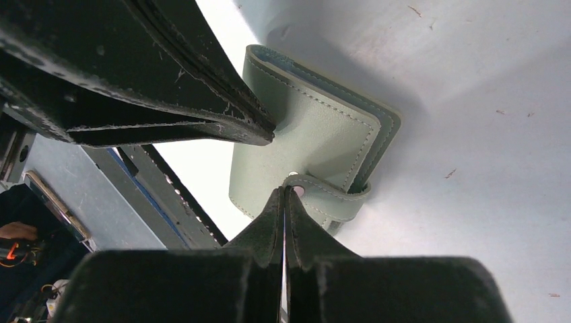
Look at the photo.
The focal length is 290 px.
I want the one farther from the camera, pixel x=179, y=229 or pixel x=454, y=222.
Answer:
Pixel x=179, y=229.
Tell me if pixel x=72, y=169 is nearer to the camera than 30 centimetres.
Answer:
No.
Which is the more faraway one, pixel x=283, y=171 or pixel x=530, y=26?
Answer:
Pixel x=283, y=171.
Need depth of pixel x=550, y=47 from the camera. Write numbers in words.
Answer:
Nine centimetres.
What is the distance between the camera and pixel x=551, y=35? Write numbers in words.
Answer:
Nine centimetres.
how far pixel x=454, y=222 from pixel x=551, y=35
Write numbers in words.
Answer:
Nine centimetres.
